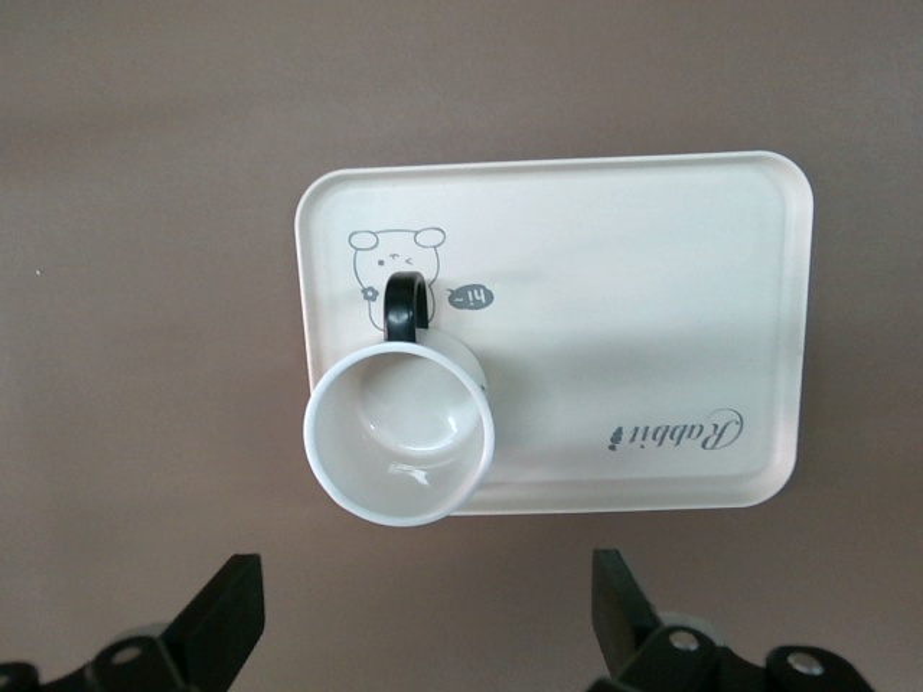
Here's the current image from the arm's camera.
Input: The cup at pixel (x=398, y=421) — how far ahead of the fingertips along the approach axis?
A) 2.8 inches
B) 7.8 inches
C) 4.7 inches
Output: B
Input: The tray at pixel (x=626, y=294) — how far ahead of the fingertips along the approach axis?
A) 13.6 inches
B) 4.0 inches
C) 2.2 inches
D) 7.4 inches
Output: D
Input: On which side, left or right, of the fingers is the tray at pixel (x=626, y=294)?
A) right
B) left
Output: A
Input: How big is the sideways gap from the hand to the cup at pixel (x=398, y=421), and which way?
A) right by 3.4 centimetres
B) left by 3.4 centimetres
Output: B
